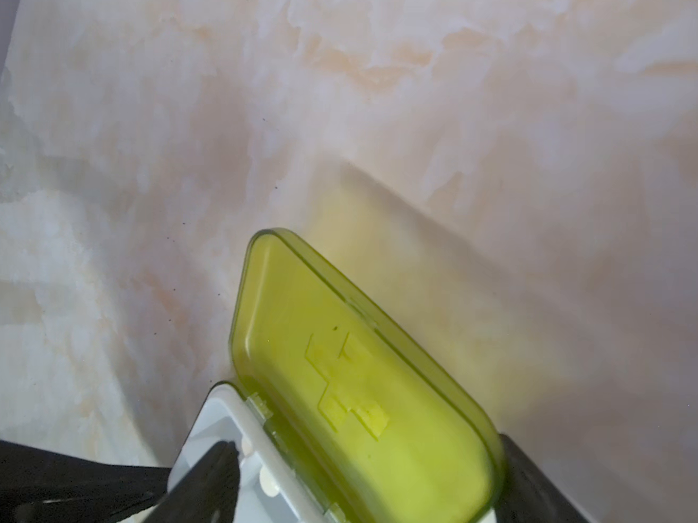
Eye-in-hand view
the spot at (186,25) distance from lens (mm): 200
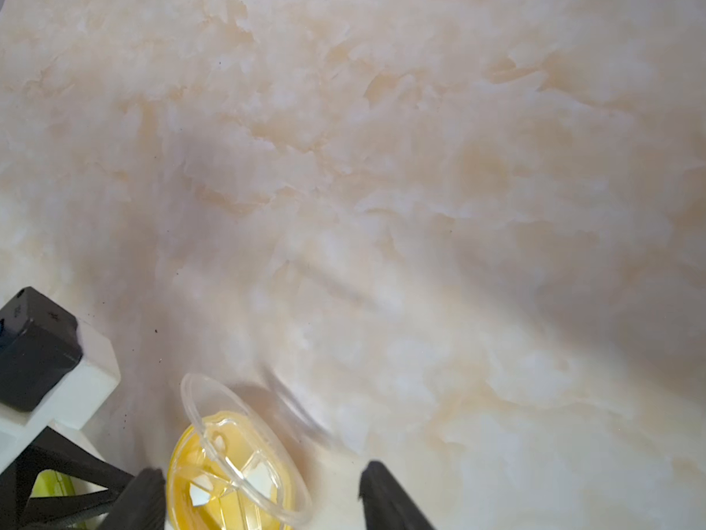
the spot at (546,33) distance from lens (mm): 225
